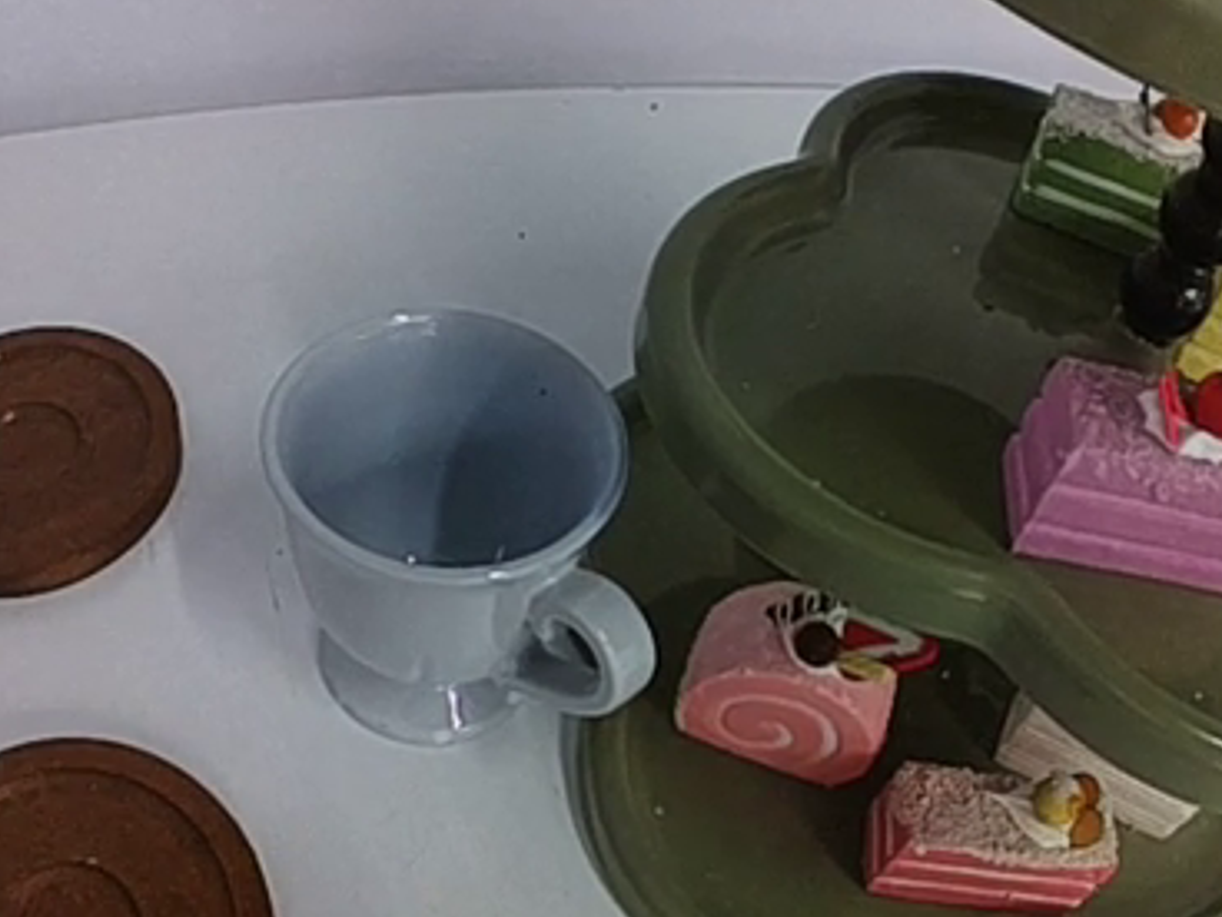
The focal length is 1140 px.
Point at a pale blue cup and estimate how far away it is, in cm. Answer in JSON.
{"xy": [443, 446], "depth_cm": 30.1}
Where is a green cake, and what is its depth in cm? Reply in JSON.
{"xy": [1100, 171], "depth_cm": 30.1}
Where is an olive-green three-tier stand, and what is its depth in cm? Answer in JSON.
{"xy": [855, 320], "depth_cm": 26.9}
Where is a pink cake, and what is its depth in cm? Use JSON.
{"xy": [1197, 513], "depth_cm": 22.1}
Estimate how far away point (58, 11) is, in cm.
41.1
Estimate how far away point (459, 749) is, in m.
0.307
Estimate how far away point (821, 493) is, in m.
0.218
